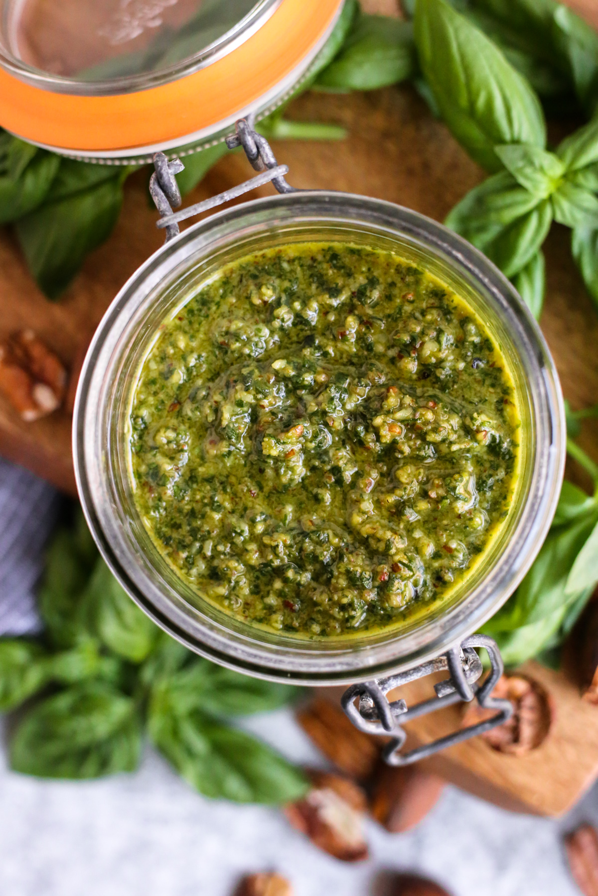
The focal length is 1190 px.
I need the actual distance from the chopped pecan piece at <332, 816> to the glass jar at <142, 334>, not the on-screen one.
A. 512 millimeters
B. 934 millimeters
C. 281 millimeters
D. 154 millimeters
Answer: D.
Is the glass jar at <142, 334> more than 400 millimeters from where the picture was taken?
A. Yes
B. No
Answer: B.
Where along the depth axis is point <263, 79>, counting from the camera?
A. 237 millimeters
B. 338 millimeters
Answer: A.
Farther one, the metal clamp lever at <446, 695> or the chopped pecan piece at <332, 816>?
A. the chopped pecan piece
B. the metal clamp lever
Answer: A.
Please tell me the depth of point <580, 614> as seen from the camera.
A. 278 millimeters
B. 730 millimeters
C. 451 millimeters
D. 172 millimeters
Answer: A.
